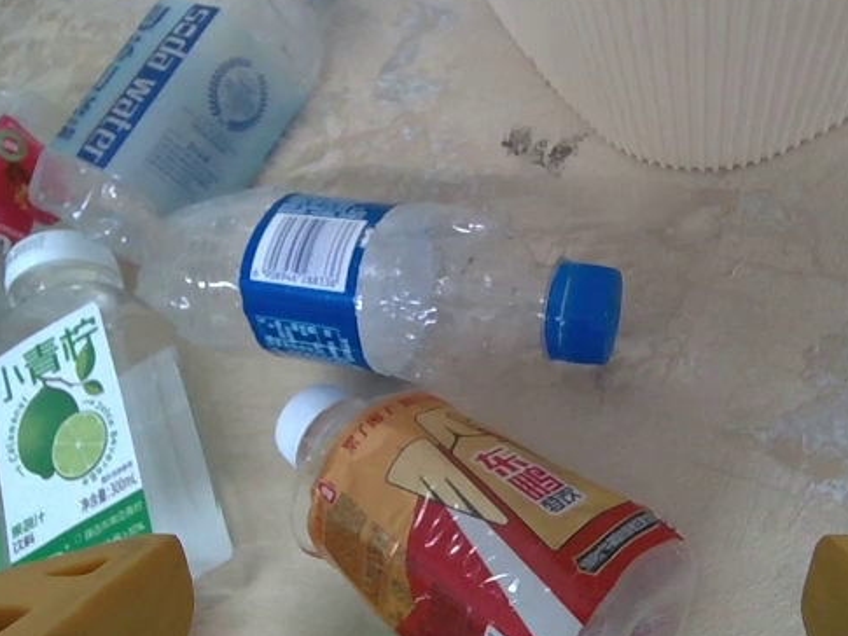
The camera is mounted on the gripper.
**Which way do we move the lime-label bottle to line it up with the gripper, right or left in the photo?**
right

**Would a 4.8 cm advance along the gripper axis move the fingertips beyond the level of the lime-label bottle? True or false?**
False.

